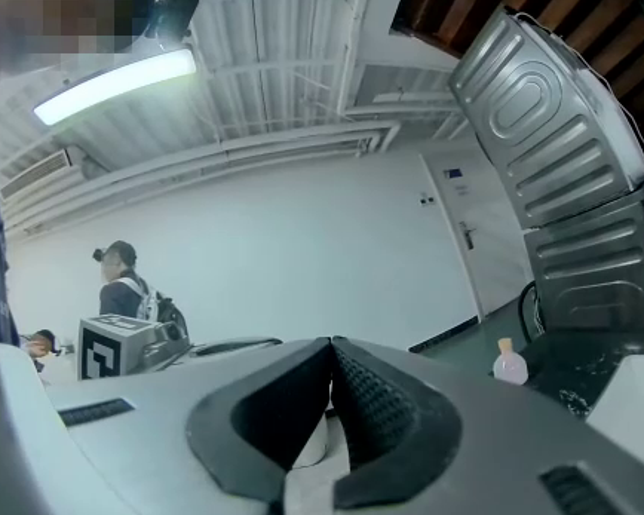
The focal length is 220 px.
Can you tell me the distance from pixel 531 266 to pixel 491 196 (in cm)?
222.2

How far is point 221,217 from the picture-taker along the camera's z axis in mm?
2095

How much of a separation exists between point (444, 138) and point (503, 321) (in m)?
2.392

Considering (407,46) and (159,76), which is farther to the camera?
(407,46)

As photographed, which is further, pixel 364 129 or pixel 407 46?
pixel 364 129

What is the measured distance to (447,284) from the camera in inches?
86.00

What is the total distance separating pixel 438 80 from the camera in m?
1.723

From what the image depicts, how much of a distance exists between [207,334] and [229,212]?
1177 mm

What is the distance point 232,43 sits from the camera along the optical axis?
1.048 metres

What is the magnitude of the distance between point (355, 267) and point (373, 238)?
0.349 m

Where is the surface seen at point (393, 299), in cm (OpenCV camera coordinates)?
(69.4, 41.6, 212.7)

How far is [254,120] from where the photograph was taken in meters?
1.857

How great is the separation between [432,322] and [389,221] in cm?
113.3

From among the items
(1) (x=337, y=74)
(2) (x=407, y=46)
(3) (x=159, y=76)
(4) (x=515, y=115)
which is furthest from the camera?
(1) (x=337, y=74)

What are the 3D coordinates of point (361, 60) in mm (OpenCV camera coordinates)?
(272, -1412, 1217)

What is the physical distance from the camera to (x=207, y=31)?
2.978 feet

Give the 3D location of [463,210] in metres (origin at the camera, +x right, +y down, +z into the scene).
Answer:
(1.668, -0.517, 2.298)

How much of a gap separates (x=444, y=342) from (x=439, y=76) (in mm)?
2784

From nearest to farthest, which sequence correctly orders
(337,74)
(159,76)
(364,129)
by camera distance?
(159,76)
(337,74)
(364,129)

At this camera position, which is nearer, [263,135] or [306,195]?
[263,135]

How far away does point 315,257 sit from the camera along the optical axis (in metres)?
2.115

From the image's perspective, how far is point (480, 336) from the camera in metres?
2.117

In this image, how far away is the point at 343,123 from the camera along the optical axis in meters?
1.860
